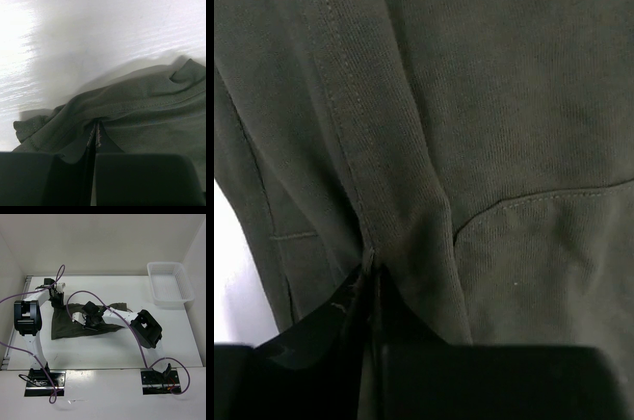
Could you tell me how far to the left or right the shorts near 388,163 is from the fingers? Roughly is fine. right by 6mm
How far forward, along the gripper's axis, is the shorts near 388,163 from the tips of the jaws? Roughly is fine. around 12mm
